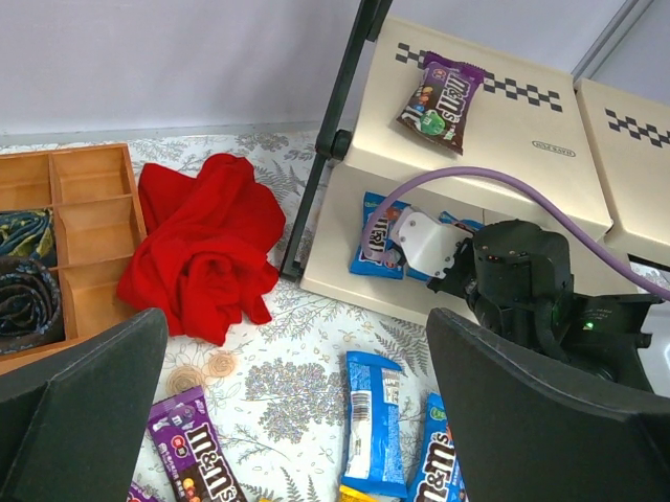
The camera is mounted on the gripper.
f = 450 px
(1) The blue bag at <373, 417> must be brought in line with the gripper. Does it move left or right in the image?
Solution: Left
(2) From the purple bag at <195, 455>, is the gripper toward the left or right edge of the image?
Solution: Right
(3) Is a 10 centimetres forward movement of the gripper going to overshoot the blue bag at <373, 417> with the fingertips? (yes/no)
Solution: Yes
